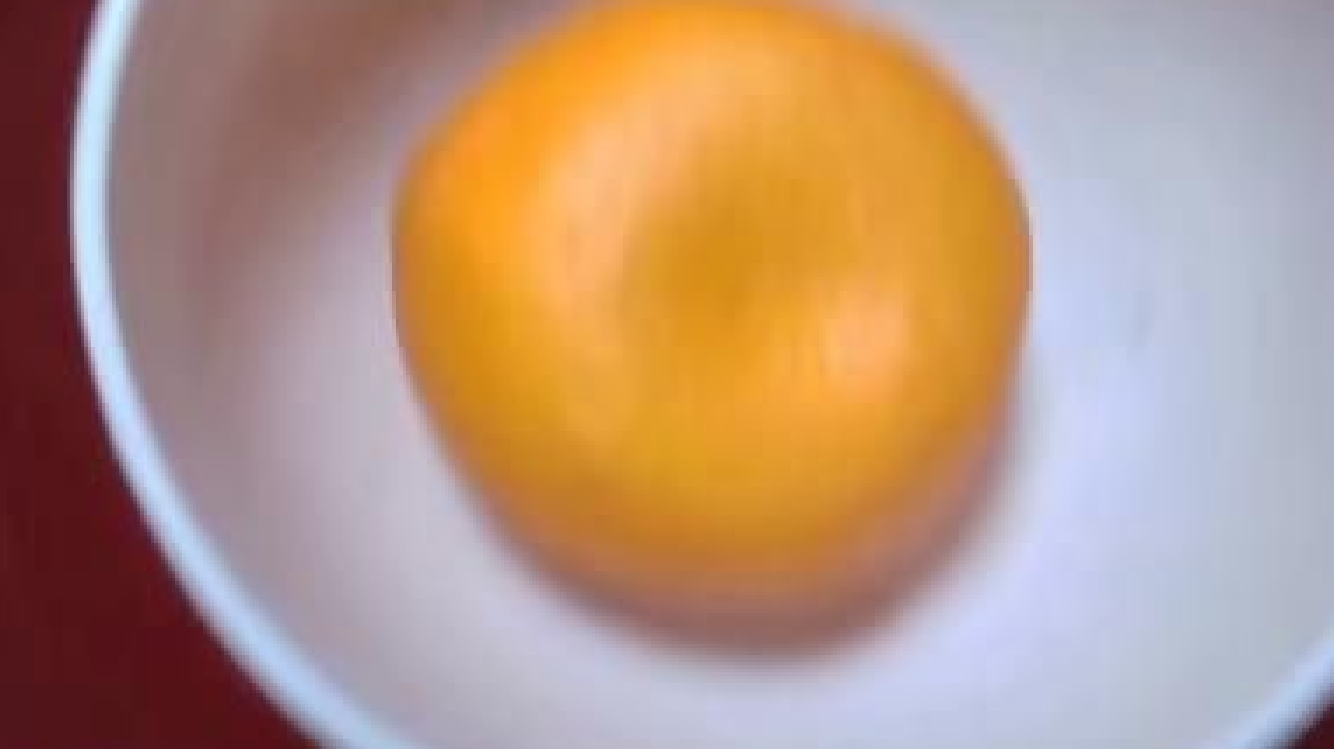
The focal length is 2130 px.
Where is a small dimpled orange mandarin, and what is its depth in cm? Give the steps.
Pixel: (716, 239)
Opposite edges: (523, 51), (920, 535)
Apparent span = √((920 − 523)² + (535 − 51)²) = 626 px
True span ≈ 7.2 cm
Depth = focal length × true span ÷ apparent span = 2130 × 7.2 ÷ 626 = 24.5 cm
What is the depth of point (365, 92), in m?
0.254
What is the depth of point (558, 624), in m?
0.260
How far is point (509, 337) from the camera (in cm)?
22.5
